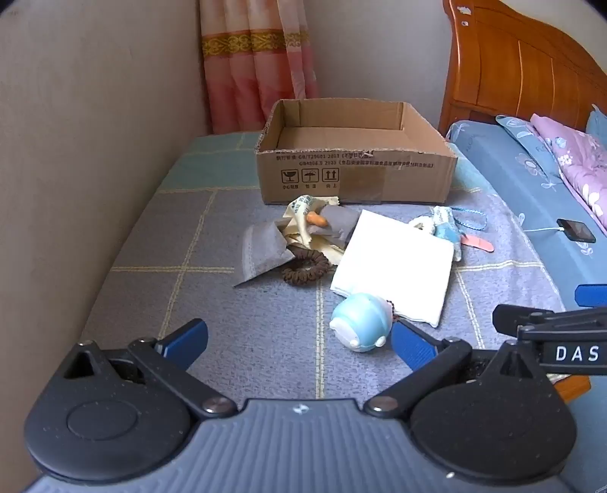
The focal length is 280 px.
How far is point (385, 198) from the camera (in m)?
0.352
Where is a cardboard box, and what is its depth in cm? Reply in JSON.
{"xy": [416, 163], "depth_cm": 31.1}
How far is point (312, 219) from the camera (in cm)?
29.1
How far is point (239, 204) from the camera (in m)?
0.370
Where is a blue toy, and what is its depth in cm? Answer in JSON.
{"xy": [361, 321], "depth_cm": 20.0}
